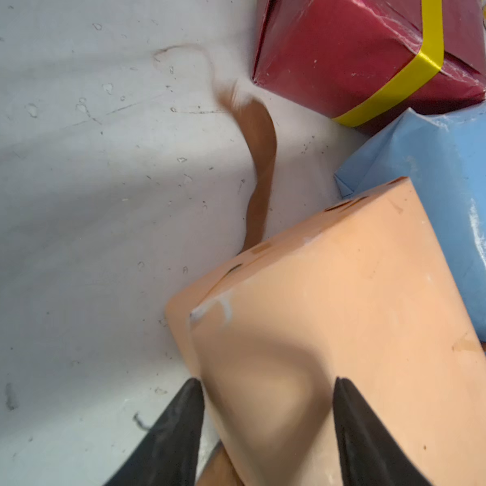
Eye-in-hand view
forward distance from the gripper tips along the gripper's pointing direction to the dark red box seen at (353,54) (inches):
4.2
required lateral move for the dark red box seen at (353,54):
right
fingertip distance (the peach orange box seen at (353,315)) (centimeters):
3.9
